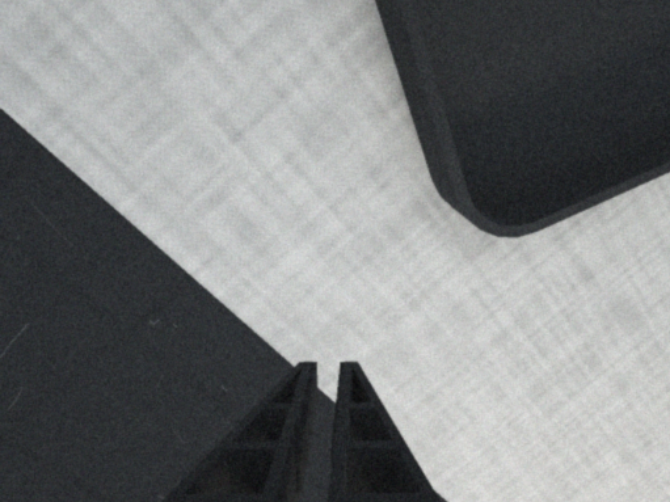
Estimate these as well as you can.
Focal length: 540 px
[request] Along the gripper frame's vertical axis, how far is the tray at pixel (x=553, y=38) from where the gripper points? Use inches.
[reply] Approximately 3 in up.
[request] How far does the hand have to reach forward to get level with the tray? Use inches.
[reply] Still 3 in.
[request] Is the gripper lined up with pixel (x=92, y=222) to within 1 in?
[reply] no
